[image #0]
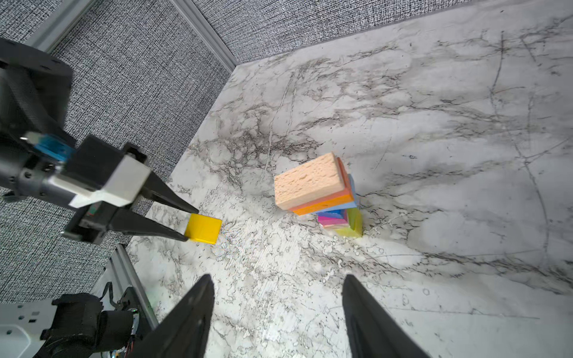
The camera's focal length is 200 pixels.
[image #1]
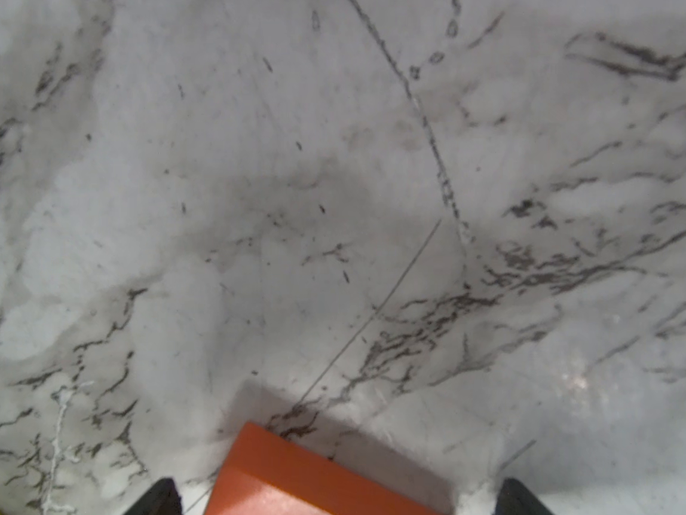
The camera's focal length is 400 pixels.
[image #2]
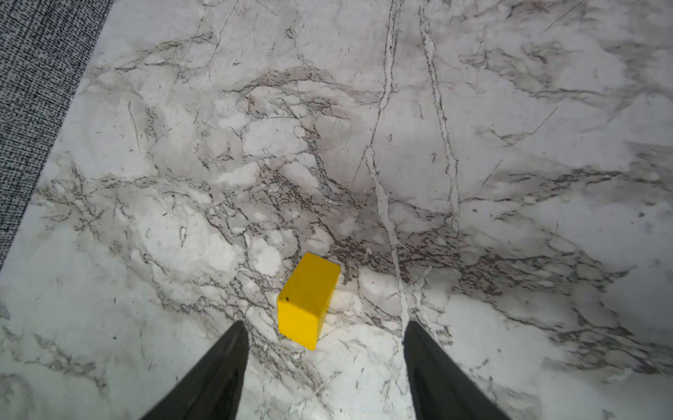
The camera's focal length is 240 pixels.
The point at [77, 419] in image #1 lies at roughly 11cm from the camera.
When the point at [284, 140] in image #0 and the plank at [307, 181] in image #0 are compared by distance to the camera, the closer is the plank at [307, 181] in image #0.
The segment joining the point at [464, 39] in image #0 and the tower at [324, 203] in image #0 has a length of 35cm.
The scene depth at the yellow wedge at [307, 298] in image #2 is 15cm.
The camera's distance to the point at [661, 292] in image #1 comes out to 8cm.
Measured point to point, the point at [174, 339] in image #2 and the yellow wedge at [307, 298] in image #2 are 13cm apart.
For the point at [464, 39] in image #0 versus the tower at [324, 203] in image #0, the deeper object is the point at [464, 39] in image #0.
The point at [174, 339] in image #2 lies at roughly 19cm from the camera.
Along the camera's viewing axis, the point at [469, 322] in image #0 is 18cm out.
